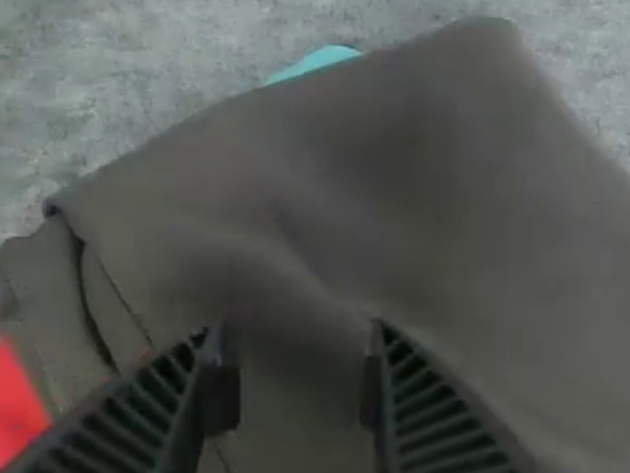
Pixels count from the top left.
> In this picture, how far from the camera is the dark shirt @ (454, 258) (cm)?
19.8 centimeters
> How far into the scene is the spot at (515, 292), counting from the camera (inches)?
7.8 inches
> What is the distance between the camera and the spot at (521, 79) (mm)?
220 millimeters
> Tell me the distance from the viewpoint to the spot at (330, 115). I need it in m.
0.203 meters
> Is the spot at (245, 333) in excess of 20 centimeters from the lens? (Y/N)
N
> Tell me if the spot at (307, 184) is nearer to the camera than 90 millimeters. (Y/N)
N
